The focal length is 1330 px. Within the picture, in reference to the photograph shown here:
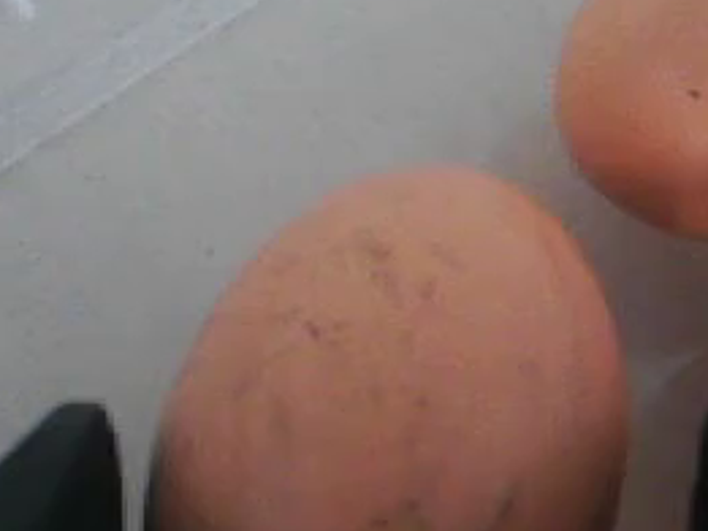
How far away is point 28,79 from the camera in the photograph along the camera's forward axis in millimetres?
177

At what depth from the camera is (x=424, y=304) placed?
0.11 metres

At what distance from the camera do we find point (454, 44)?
191 mm

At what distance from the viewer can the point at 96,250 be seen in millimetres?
169

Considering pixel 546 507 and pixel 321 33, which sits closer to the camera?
pixel 546 507

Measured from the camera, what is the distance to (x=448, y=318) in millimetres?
111

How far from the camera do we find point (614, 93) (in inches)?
5.65

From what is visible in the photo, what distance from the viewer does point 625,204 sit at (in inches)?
5.86

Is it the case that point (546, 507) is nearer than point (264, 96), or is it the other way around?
point (546, 507)

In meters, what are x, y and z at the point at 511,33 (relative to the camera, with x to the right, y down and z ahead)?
(0.023, -0.034, 0.193)

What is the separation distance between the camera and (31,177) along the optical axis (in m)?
0.17

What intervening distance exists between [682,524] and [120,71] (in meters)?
0.09

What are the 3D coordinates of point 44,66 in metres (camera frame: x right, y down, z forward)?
(-0.041, -0.026, 0.178)

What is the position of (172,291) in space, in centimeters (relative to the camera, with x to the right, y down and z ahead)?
(-2.2, 0.3, 16.7)

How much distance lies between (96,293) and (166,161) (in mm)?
21

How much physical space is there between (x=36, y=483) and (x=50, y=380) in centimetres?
6.0

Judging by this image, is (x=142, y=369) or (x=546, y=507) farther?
(x=142, y=369)

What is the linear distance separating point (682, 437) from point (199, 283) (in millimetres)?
63

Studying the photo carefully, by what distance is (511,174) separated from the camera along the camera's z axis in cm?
18.2

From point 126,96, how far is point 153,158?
1.0cm

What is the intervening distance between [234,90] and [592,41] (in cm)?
5.6
